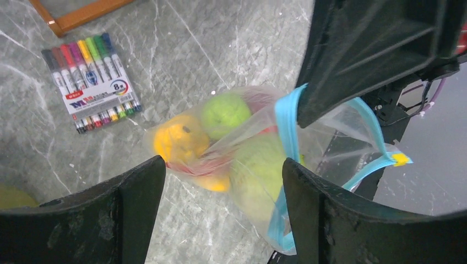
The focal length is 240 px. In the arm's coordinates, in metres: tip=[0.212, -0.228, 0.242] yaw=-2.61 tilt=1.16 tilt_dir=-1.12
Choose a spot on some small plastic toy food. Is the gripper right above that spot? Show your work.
Small plastic toy food: pixel (180, 137)
Going straight down, the gripper lands at: (200, 183)
Offset right in the image ≈ -0.032 m
Offset up in the image ≈ 0.052 m
Image right, in the arm's axes = (cos(yaw), sin(yaw)) = (cos(-2.61), sin(-2.61)) = (-0.862, -0.507)
Image up, in the arm's axes = (-sin(yaw), cos(yaw)) = (0.507, -0.862)
Move = offset right × image right + offset up × image up = -0.032 × (-0.862, -0.507) + 0.052 × (0.507, -0.862) = (0.054, -0.029) m
New position = tip + move = (0.212, -0.228) + (0.054, -0.029) = (0.266, -0.257) m
Distance to move = √(0.054² + (-0.029)²) = 0.061 m
Lined up (within 0.02 m)? 0.061 ≥ 0.02, so no
